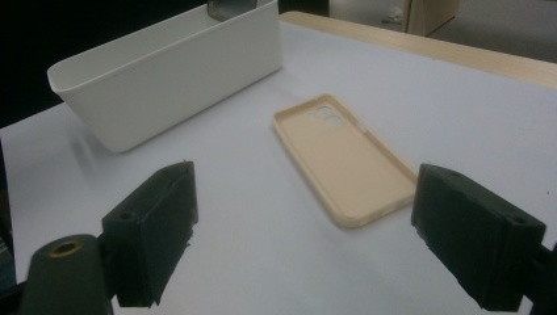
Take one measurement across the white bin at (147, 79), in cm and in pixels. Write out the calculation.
Actual size ≈ 25.6 cm
Edge pixels: (76, 112), (279, 31)
Size in the image = √((279 - 76)² + (112 - 31)²) = 219 px
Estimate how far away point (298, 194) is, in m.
0.252
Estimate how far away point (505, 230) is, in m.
0.062
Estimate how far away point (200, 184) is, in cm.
28.3
